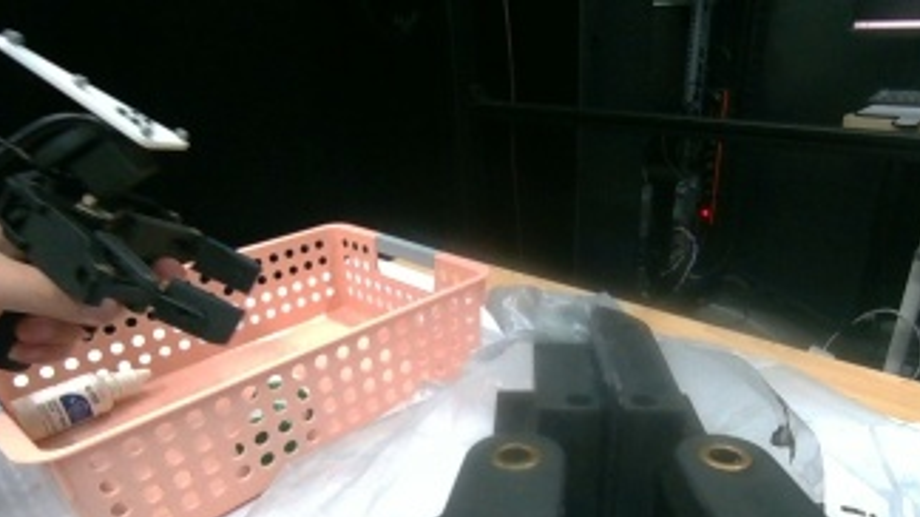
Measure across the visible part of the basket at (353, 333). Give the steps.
Physical size ~ 27.6 cm
Opposite edges: (50, 466), (464, 259)
Apparent size = sqrt((464 - 50)**2 + (466 - 259)**2) = 463 px
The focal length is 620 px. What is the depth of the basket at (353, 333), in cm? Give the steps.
Depth = focal length * physical size / apparent size = 620 * 27.6 / 463 = 37.0 cm
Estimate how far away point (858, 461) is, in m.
0.348
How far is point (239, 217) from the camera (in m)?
1.170
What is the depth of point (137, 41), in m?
0.963
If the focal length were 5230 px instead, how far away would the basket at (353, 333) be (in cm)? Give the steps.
Depth = focal length * physical size / apparent size = 5230 * 27.6 / 463 = 311.8 cm
